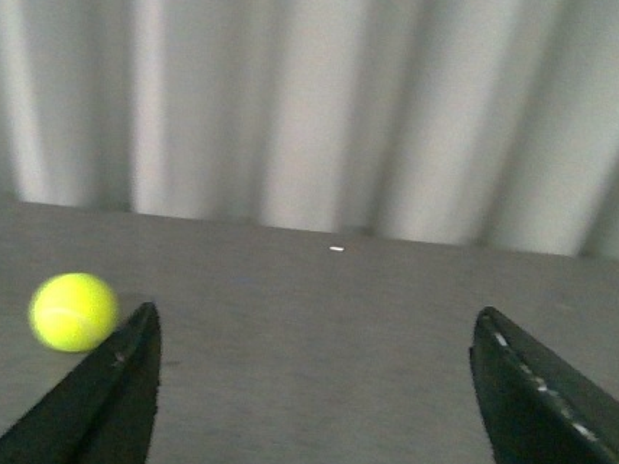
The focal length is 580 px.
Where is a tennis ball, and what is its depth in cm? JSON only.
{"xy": [74, 307], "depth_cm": 47.5}
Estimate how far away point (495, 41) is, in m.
0.58
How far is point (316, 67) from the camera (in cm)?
61.2
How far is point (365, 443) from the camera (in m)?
0.45
